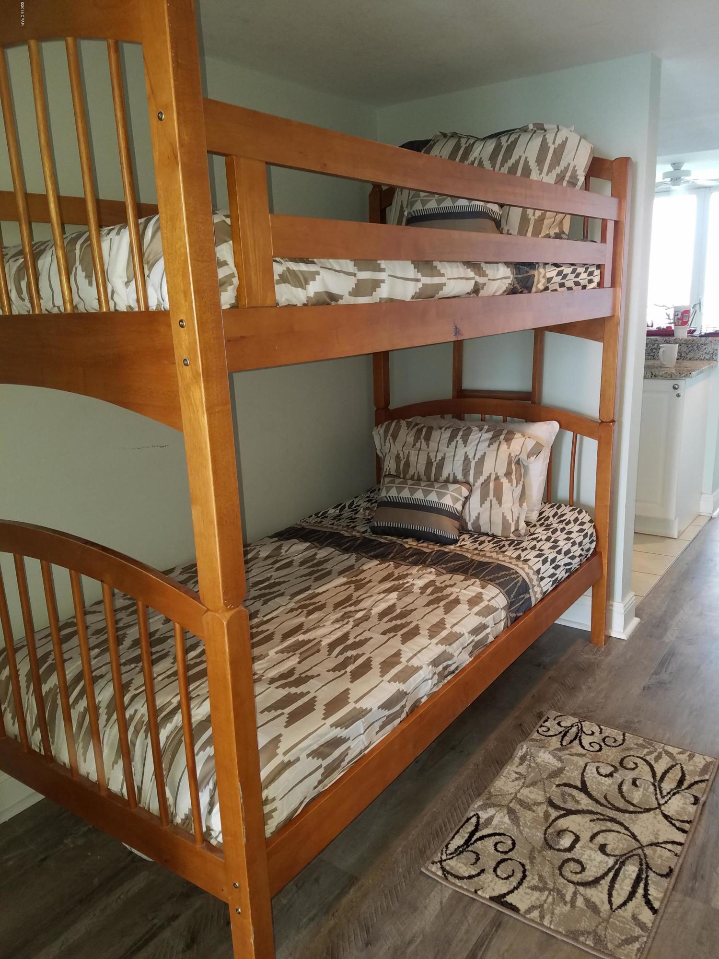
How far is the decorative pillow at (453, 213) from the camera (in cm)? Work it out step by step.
Endpoints: (408, 209), (501, 217)
Actual size ≈ 30.9 cm
Size in the image = sqrt((501 - 408)^2 + (217 - 209)^2) = 93 px
Focal length ≈ 720 px
Depth = focal length * actual size / size in the image = 720 * 30.9 / 93 = 239.2 cm
